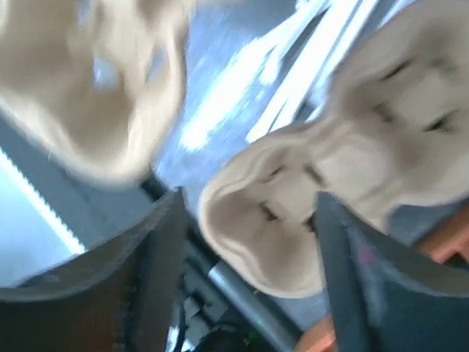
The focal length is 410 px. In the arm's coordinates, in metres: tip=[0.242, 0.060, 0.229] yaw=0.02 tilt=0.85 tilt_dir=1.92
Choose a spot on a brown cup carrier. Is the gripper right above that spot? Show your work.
Brown cup carrier: at (444, 99)
Spot straight below the gripper: (319, 163)
Error right in the image ~ 0.076 m
Error up in the image ~ 0.040 m
Image right, in the arm's axes = (cos(yaw), sin(yaw)) = (cos(0.02), sin(0.02)) = (1.000, 0.020)
Image up, in the arm's axes = (-sin(yaw), cos(yaw)) = (-0.020, 1.000)
Move = error right * image right + error up * image up = 0.076 * (1.000, 0.020) + 0.040 * (-0.020, 1.000) = (0.075, 0.042) m
Target = tip + move = (0.242, 0.060) + (0.075, 0.042) = (0.317, 0.102) m
Length of the move = sqrt(0.075**2 + 0.042**2) = 0.086 m
Lined up (within 0.02 m)? 0.086 >= 0.02, so no
